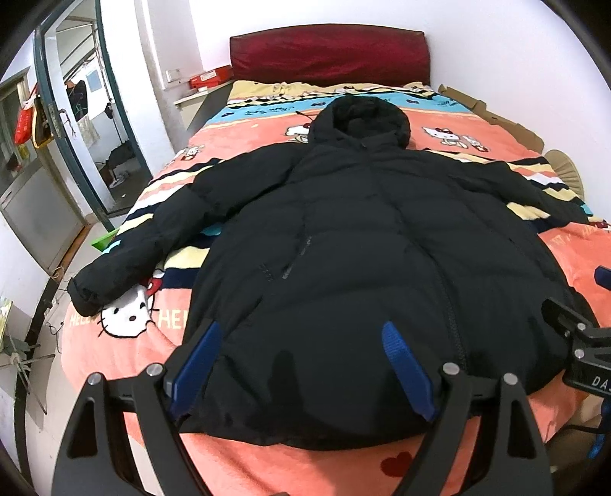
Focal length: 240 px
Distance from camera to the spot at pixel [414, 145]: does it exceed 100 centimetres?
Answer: No
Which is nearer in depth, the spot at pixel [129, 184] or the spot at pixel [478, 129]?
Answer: spot at pixel [478, 129]
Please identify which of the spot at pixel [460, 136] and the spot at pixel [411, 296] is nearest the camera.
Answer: spot at pixel [411, 296]
